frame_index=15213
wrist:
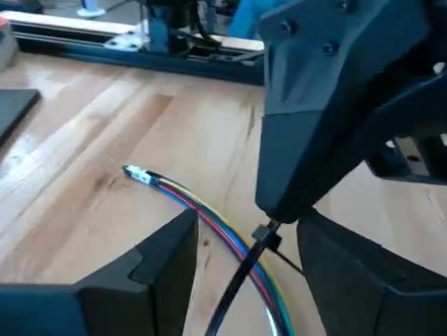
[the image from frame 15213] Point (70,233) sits 20.7 centimeters from the camera.
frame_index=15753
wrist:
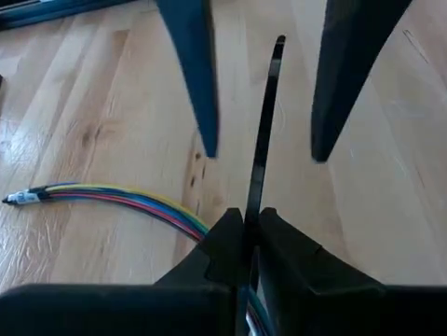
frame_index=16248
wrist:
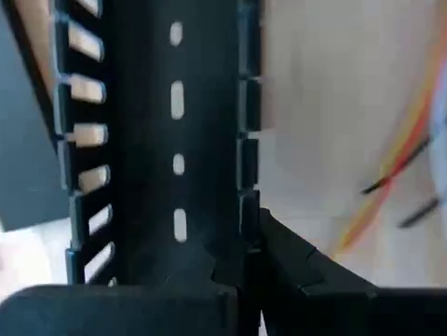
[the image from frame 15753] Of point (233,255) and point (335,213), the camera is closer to point (233,255).
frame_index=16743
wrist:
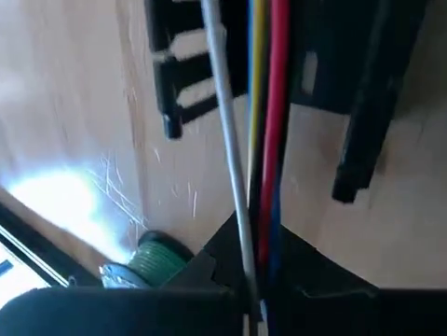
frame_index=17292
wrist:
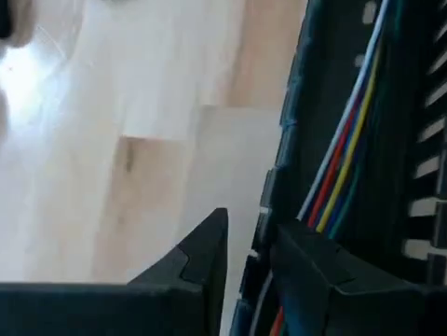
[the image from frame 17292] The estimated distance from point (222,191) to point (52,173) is 10.0 centimeters.
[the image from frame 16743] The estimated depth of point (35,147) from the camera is 24.5 centimeters.
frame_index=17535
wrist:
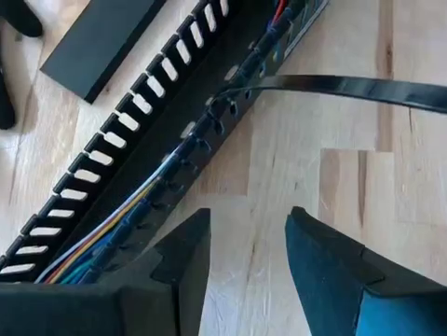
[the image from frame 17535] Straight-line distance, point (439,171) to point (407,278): 15.2 centimeters.
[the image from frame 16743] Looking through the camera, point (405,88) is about 8.6 centimeters away.
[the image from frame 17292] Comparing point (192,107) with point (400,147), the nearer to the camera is point (400,147).
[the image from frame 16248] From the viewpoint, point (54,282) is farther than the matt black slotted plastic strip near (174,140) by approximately 5.0 centimeters.
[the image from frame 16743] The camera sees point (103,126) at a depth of 17.7 centimeters.
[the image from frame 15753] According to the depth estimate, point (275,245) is 7.7 centimeters from the camera.
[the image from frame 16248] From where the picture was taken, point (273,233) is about 8.4 centimeters away.
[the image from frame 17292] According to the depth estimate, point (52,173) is 16.9 centimeters from the camera.
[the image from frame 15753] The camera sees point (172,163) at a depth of 21.9 centimeters.
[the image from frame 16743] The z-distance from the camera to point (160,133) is 15.2 centimeters.
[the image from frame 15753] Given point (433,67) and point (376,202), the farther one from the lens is point (433,67).
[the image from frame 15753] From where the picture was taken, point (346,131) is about 20.4 centimeters away.
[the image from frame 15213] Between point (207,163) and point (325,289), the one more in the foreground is point (325,289).
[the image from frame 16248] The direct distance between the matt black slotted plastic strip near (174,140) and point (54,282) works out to 12.6 centimeters.
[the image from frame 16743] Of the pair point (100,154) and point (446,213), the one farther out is point (100,154).
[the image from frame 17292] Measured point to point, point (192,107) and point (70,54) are 9.0 centimeters apart.
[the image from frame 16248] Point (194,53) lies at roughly 12.4 centimeters from the camera.
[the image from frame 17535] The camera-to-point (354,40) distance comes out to 20.5 centimeters.
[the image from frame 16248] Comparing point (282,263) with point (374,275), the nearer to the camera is point (282,263).
